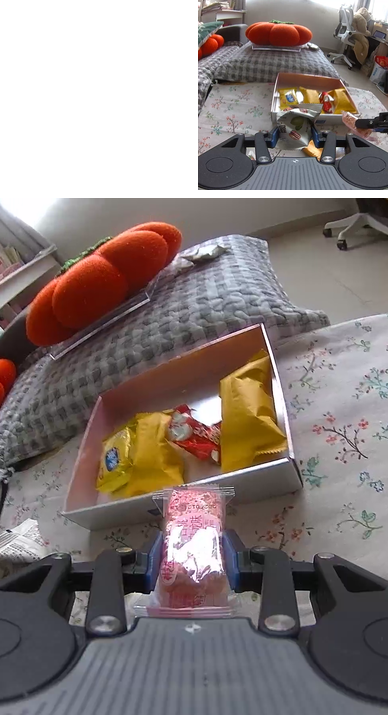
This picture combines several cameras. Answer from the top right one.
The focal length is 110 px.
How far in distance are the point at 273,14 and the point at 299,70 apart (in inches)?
77.63

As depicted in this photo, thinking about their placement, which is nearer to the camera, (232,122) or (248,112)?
(232,122)

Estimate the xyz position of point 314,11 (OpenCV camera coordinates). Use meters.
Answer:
(0.422, -1.720, 1.713)

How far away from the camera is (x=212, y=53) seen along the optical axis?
476 millimetres

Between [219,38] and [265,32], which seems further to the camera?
[219,38]

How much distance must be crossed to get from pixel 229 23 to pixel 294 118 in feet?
7.48

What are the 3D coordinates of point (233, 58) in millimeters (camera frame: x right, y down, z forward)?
(-258, -160, 405)

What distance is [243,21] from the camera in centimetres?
162.9

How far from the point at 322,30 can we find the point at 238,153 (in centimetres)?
250.6

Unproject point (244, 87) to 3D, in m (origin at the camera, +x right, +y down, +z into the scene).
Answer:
(-0.178, -0.029, 0.377)

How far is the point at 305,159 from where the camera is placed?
60mm

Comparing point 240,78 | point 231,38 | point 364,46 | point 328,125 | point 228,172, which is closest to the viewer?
point 228,172

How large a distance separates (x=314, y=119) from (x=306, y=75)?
30.7 centimetres

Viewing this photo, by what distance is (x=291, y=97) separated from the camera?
325 millimetres

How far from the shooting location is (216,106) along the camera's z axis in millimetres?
286

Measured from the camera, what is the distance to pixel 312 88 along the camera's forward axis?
0.42 metres

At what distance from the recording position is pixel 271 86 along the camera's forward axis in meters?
0.40

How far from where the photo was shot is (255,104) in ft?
1.06

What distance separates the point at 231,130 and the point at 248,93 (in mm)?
152

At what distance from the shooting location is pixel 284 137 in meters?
0.12

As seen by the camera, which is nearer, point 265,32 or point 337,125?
point 337,125

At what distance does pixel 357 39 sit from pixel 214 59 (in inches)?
72.00

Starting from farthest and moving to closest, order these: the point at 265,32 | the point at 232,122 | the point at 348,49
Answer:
the point at 348,49 > the point at 265,32 > the point at 232,122
